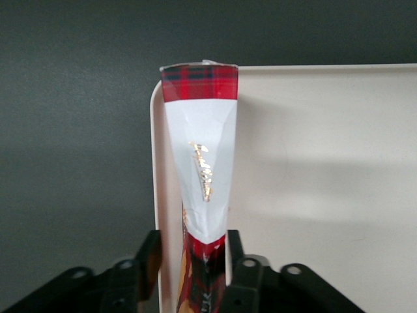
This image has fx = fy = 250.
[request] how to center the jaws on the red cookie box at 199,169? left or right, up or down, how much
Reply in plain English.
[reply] The gripper is lined up with the red cookie box at 199,169 once it moves 0.6 centimetres right and 5.3 centimetres up.
